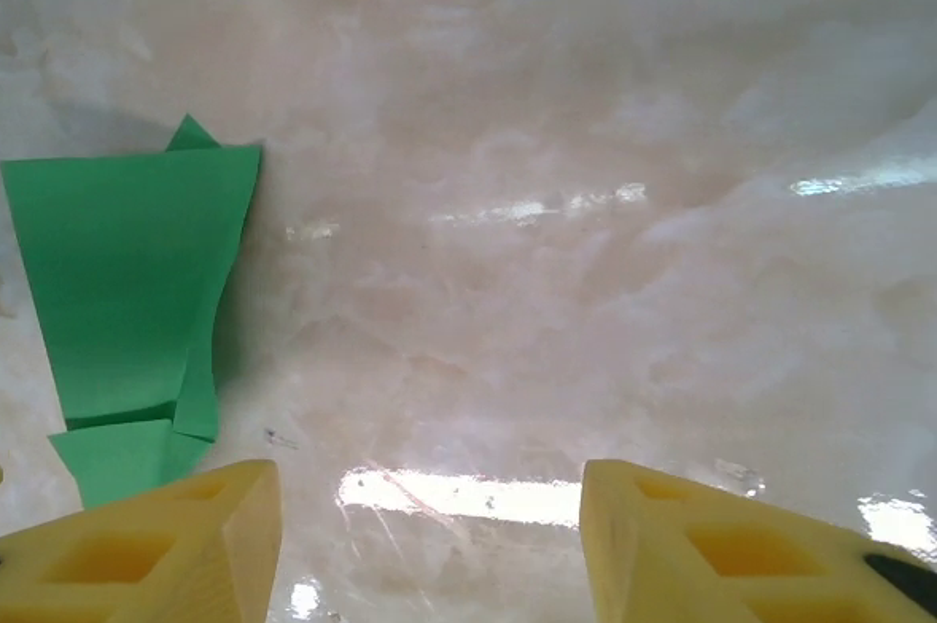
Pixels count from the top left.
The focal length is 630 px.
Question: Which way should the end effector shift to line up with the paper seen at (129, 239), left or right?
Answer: left

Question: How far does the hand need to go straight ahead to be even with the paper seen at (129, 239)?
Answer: approx. 12.6 cm

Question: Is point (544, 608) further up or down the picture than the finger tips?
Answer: down

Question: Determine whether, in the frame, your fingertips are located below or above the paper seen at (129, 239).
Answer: below

